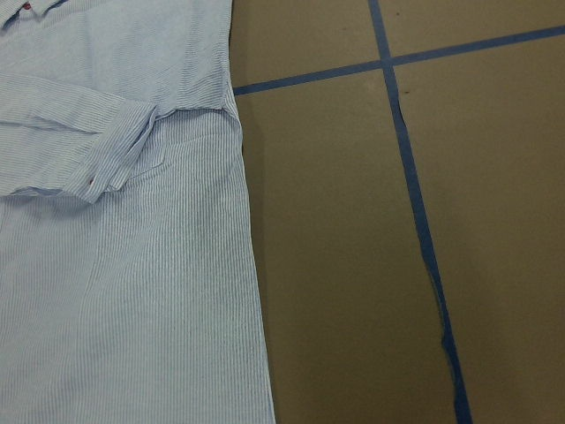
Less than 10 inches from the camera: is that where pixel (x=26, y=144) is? nope
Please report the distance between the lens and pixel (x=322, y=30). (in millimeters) Close to 417 millimeters.
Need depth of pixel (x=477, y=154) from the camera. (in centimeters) About 34.0 centimeters.
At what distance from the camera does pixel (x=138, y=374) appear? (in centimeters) Estimated at 32.1 centimeters.
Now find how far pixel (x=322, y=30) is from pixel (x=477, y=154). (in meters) Approximately 0.199 meters.
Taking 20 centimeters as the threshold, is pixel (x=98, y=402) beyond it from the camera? yep
